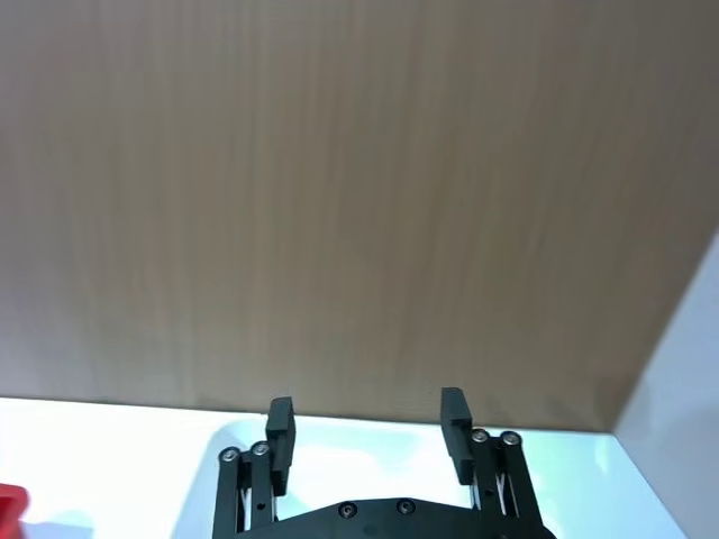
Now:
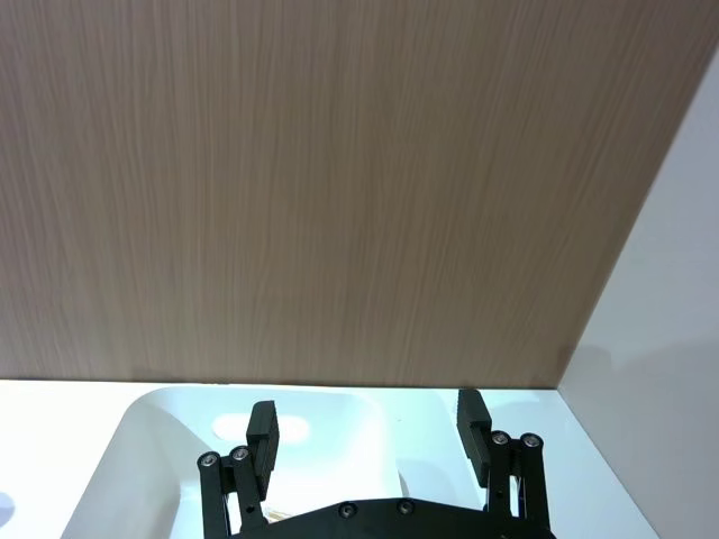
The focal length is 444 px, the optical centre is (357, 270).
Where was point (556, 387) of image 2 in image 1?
[612, 432]
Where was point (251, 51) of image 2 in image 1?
[329, 105]
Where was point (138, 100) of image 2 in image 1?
[224, 149]
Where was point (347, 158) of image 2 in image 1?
[413, 203]
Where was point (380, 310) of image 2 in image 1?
[436, 347]
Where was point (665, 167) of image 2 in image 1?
out of view
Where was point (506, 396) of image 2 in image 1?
[559, 438]
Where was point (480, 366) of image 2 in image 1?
[531, 407]
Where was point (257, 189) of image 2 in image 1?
[326, 230]
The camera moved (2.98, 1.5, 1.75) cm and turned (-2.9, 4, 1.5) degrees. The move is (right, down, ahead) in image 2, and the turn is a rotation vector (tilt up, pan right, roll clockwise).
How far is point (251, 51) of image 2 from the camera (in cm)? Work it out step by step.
Match in image 1: (329, 105)
Lens distortion: small
With the camera's turn undone = (329, 105) rotated by (2.9, -4, -1.5) degrees = (292, 79)
Shift in x = 292 - 251 = 41 px
Pixels from centre = 292 - 357 = -65 px
Depth = (focal length * move right - pixels from centre * move ahead) / shift = (444 * 2.98 - (-65) * 1.75) / 41 = (1323.12 - (-113.75)) / 41 = 1436.87 / 41 = 35.0 cm
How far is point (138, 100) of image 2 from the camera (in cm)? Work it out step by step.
Match in image 1: (224, 149)
Lens distortion: small
With the camera's turn undone = (224, 149) rotated by (2.9, -4, -1.5) degrees = (184, 125)
Shift in x = 184 - 138 = 46 px
Pixels from centre = 184 - 357 = -173 px
Depth = (focal length * move right - pixels from centre * move ahead) / shift = (444 * 2.98 - (-173) * 1.75) / 46 = (1323.12 - (-302.75)) / 46 = 1625.87 / 46 = 35.3 cm
